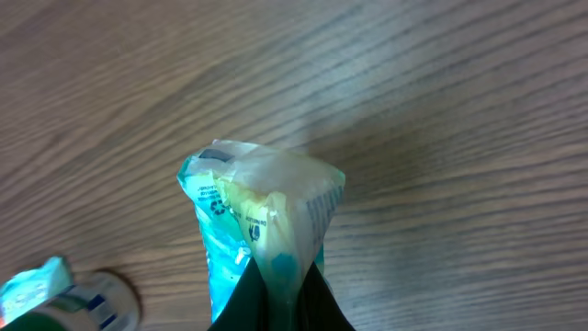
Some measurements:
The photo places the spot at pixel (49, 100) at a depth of 25.3 cm.
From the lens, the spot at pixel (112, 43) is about 22.8 cm away.
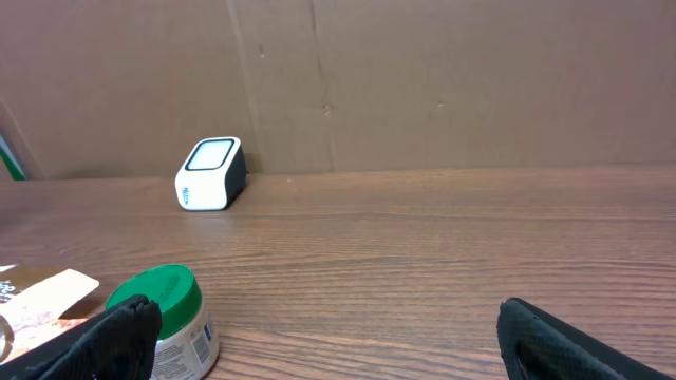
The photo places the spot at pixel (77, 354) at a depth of 6.6 cm.
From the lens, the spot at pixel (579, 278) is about 33.4 cm away.
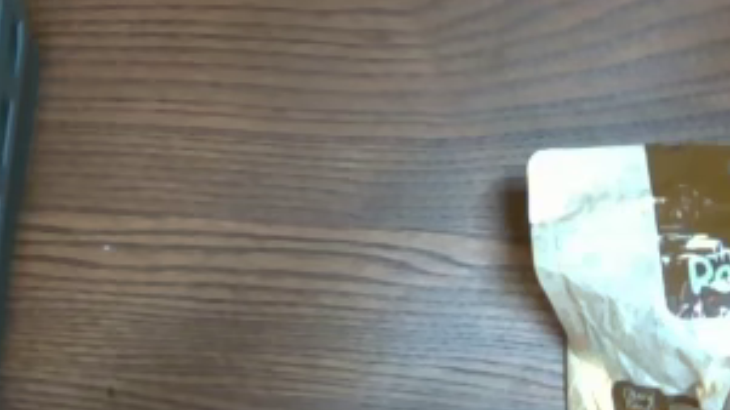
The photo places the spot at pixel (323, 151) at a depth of 34.0 cm.
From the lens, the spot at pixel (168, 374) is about 32.2 cm away.
